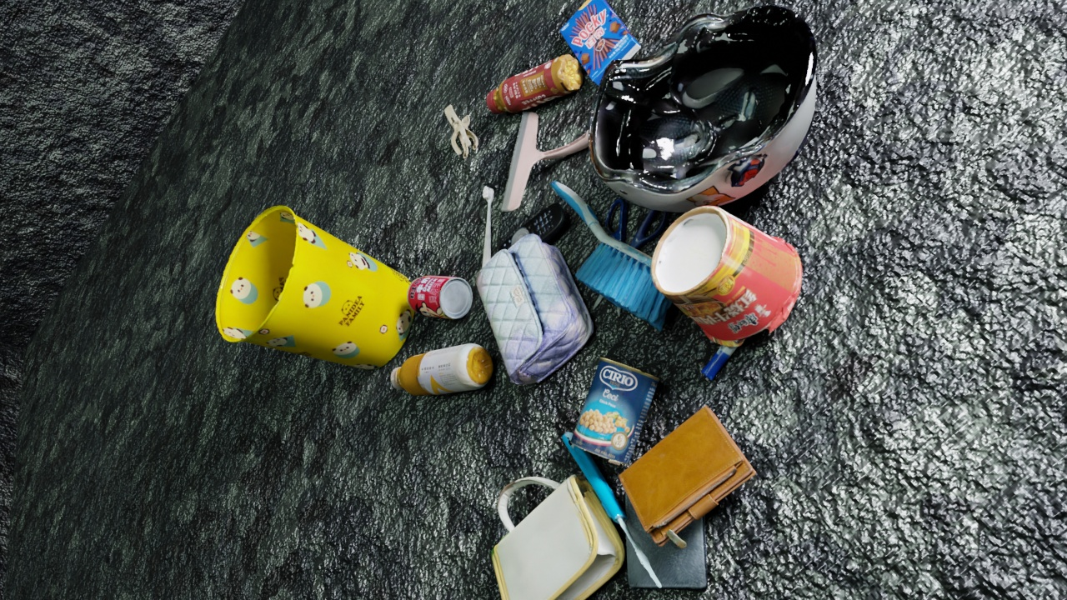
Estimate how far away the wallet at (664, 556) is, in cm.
84.6
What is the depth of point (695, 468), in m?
0.80
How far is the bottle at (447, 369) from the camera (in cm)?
116.2
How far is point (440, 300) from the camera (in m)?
1.19
